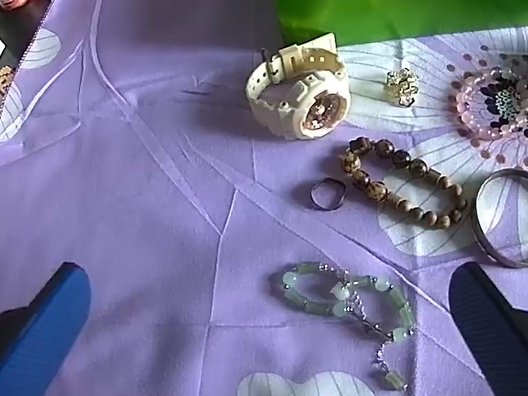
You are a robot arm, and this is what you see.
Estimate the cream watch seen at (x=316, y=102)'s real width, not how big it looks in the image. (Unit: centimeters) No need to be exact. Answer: 6 centimeters
